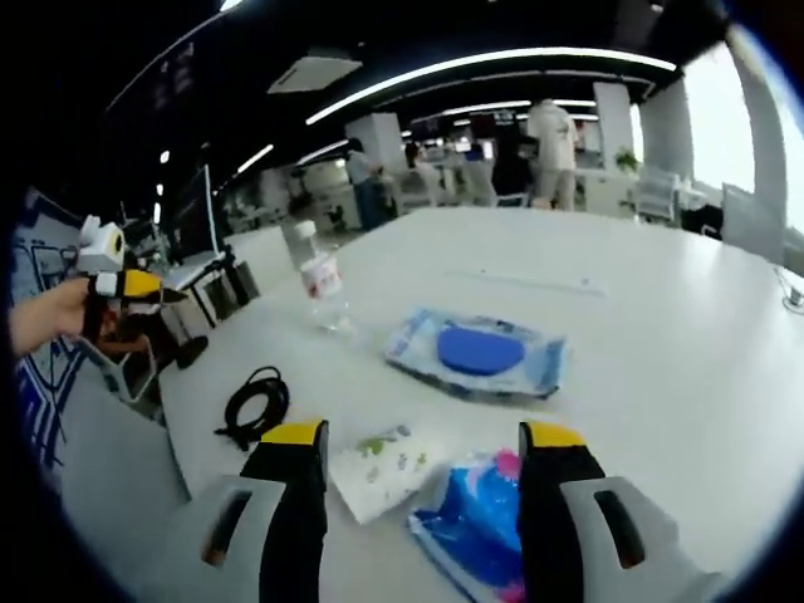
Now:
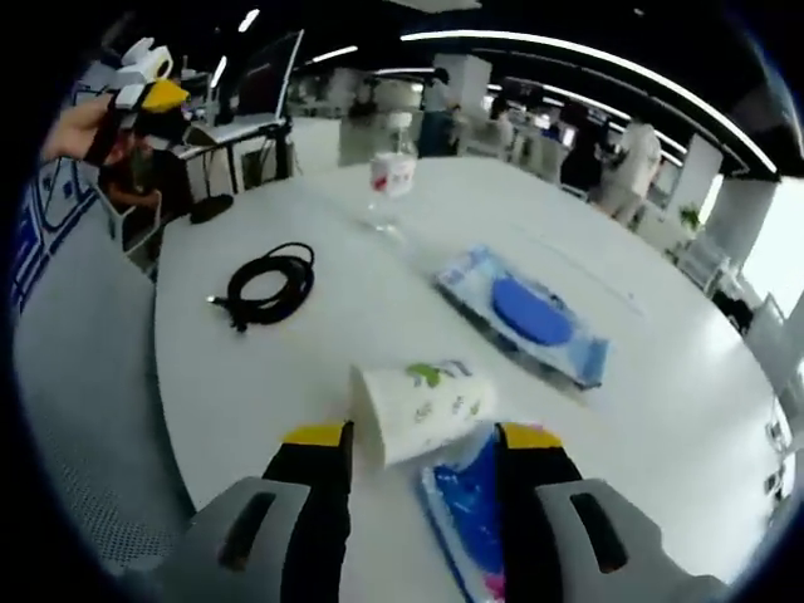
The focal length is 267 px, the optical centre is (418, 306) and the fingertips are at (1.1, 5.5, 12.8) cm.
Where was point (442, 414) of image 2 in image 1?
[390, 473]
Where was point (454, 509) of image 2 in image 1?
[444, 541]
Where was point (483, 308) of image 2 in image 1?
[430, 366]
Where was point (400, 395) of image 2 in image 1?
[351, 468]
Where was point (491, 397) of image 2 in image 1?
[439, 443]
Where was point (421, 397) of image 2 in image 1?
[369, 465]
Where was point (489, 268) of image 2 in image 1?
[429, 326]
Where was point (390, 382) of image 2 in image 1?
[342, 461]
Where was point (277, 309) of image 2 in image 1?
[266, 426]
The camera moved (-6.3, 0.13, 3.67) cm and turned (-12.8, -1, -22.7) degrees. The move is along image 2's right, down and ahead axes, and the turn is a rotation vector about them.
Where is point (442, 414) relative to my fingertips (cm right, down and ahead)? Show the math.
Match in image 1: (390, 473)
Lens distortion: too large to triangulate
Depth by eye ≈ 13.8 cm
Right of the camera ≈ 1.3 cm
Down from the camera ≈ 6.0 cm
From the fingertips = (right, down, depth) − fingertips = (1.3, 6.0, 13.8) − (1.1, 5.5, 12.8) = (0.2, 0.5, 1.0) cm
Would the fingertips close on that exact spot? maybe
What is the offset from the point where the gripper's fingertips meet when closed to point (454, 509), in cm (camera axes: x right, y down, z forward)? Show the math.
Match in image 1: (444, 541)
Lens distortion: too large to triangulate
Depth by eye ≈ 13.7 cm
Right of the camera ≈ 2.3 cm
Down from the camera ≈ 13.3 cm
From the fingertips = (right, down, depth) − fingertips = (2.3, 13.3, 13.7) − (1.1, 5.5, 12.8) = (1.2, 7.8, 0.9) cm
Would the fingertips close on that exact spot? no
